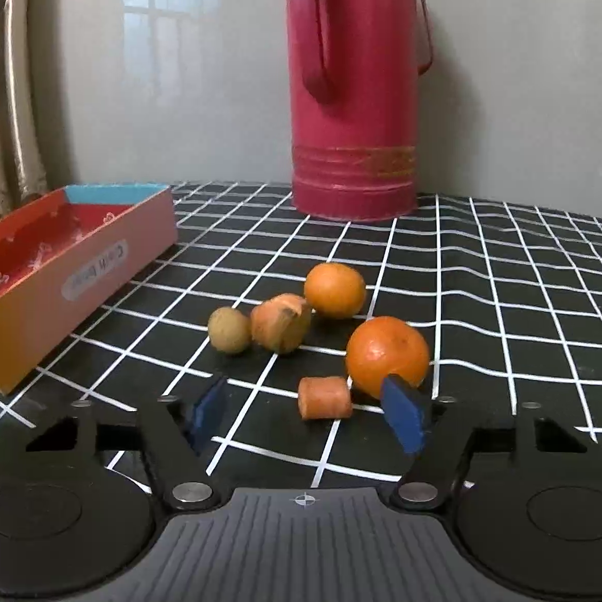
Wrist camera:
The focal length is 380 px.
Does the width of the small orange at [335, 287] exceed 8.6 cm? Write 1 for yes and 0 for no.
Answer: 0
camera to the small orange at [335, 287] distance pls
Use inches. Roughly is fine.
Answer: I'd estimate 9 in.
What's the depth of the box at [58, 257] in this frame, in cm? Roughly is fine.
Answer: Around 22 cm.
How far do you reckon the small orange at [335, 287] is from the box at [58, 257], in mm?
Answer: Somewhere around 188 mm.
